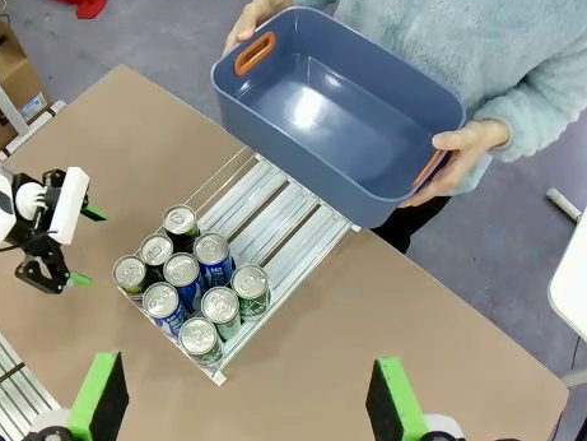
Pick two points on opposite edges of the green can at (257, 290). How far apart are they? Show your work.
Physical size ~ 4.4 cm
Opposite edges: (238, 296), (269, 287)
Size in pixels = sqrt((269 - 238)**2 + (296 - 287)**2) = 32 px
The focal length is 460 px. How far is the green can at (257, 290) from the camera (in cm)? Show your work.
Distance = focal length * physical size / size in pixels = 460 * 4.4 / 32 = 63.3 cm
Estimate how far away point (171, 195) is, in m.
0.863
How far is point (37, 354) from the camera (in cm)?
74.8
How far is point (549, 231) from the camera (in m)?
1.754
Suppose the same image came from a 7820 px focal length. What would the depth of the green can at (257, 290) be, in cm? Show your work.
Distance = focal length * physical size / size in pixels = 7820 * 4.4 / 32 = 1075.2 cm
